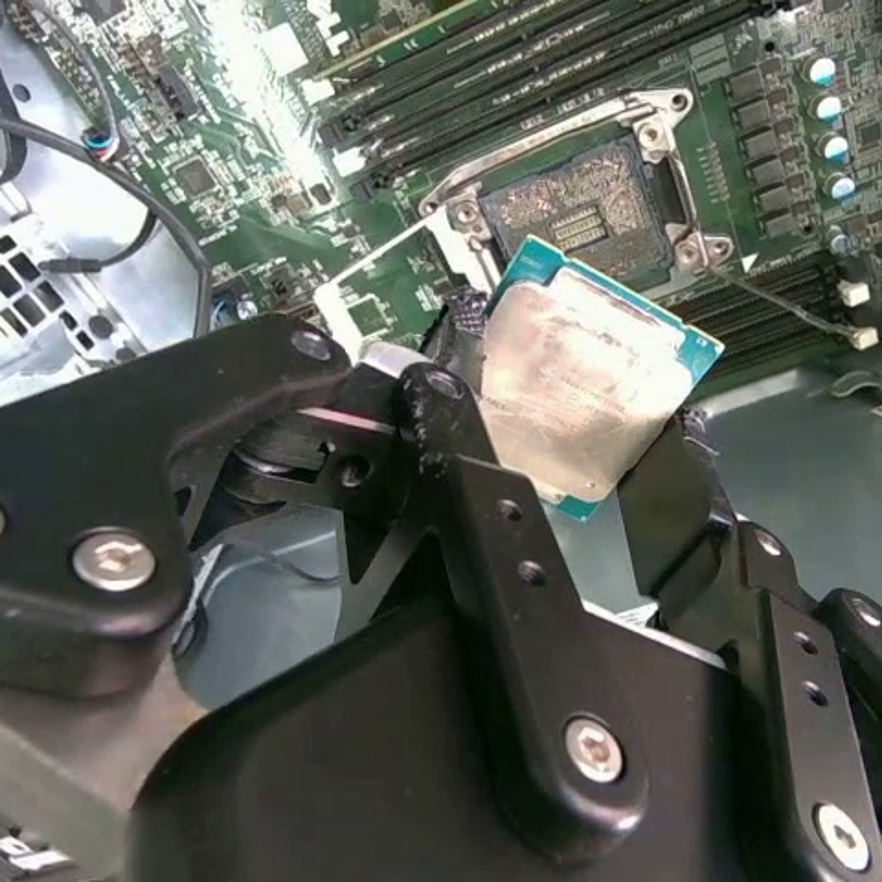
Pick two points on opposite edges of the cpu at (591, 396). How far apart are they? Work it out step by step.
Actual size: about 4.2 cm
Opposite edges: (483, 332), (657, 435)
Apparent size = sqrt((657 - 483)^2 + (435 - 332)^2) = 202 px
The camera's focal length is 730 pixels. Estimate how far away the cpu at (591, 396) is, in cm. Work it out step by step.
Distance from the camera = focal length * actual size / apparent size = 730 * 4.2 / 202 = 15.2 cm
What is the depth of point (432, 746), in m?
0.063
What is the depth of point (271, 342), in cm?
9.9
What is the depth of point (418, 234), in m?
0.274
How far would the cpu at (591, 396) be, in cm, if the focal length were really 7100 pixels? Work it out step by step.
Distance from the camera = focal length * actual size / apparent size = 7100 * 4.2 / 202 = 147.6 cm
